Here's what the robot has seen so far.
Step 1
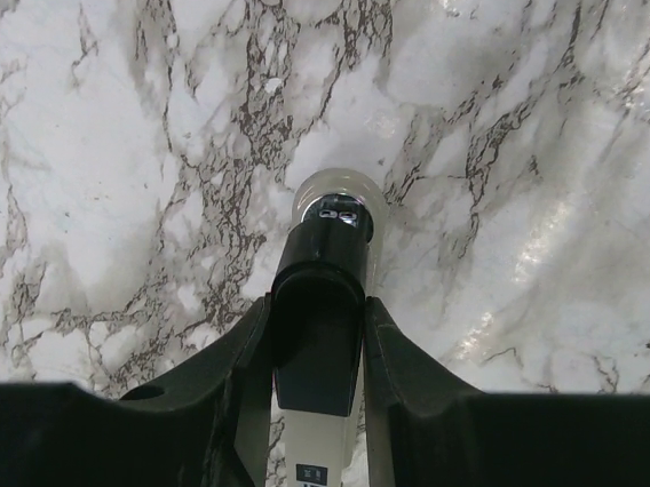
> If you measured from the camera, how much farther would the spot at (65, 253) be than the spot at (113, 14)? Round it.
4 centimeters
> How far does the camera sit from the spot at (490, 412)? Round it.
3 centimeters
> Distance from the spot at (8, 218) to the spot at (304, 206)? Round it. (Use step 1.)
16 centimeters
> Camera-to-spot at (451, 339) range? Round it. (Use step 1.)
21 centimeters
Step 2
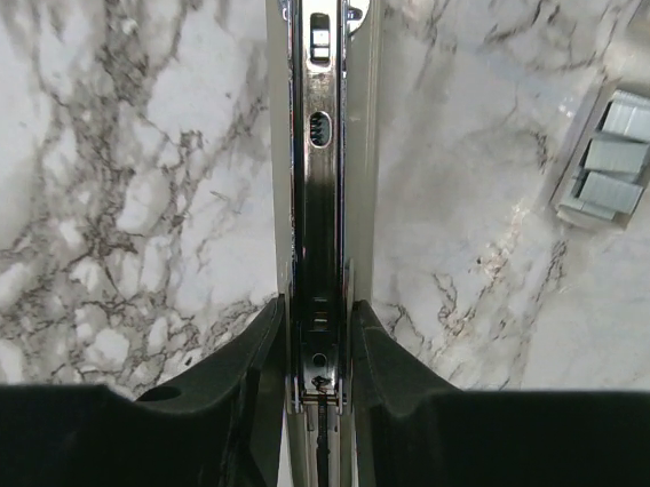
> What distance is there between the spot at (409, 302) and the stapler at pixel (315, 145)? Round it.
12 centimeters
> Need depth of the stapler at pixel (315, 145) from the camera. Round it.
12 centimeters
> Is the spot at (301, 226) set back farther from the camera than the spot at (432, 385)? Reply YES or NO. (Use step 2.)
YES
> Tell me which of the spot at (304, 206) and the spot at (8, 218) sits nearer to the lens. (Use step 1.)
The spot at (304, 206)
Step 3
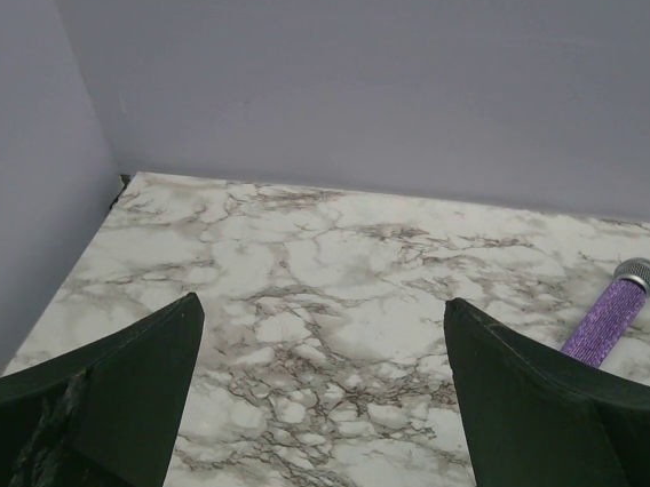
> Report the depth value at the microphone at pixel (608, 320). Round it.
47 centimeters
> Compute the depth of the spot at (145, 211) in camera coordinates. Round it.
63 centimeters
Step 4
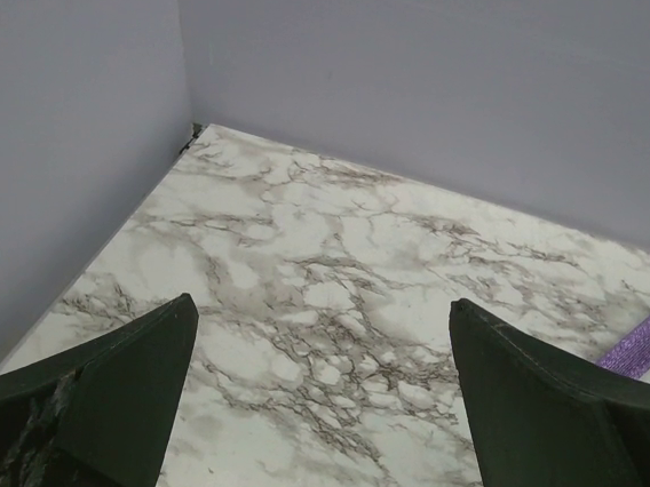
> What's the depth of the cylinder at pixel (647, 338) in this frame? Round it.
49 centimeters
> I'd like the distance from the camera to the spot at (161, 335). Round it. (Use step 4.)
12 centimeters
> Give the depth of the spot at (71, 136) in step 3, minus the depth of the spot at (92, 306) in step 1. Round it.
34 centimeters
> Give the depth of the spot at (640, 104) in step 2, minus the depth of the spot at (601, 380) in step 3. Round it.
10 centimeters
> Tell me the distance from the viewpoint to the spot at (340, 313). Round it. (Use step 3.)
51 centimeters
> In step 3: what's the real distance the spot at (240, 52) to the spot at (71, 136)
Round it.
24 centimeters
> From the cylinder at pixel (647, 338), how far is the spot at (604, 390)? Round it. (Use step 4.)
53 centimeters
